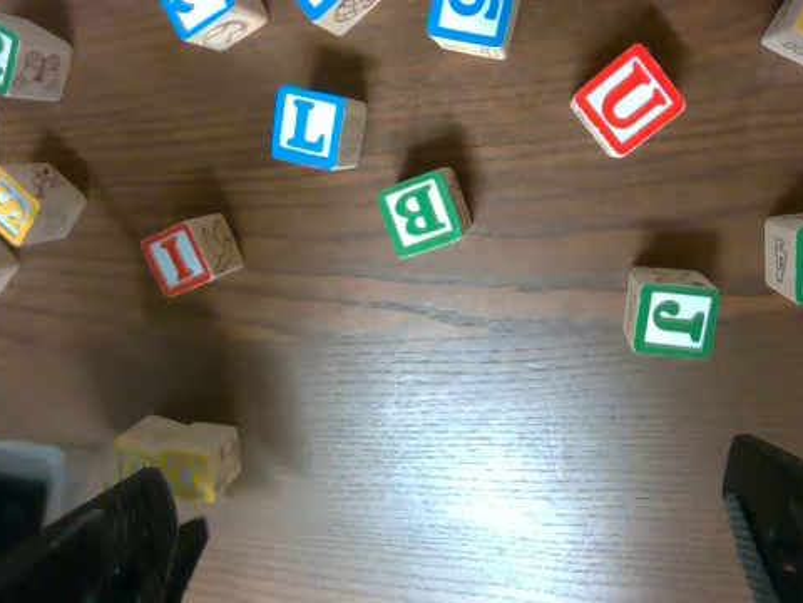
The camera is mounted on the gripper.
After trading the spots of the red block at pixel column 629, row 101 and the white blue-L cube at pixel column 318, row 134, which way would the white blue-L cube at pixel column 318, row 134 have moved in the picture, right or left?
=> right
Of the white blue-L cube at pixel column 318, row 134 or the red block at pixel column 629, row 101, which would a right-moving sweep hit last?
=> the red block
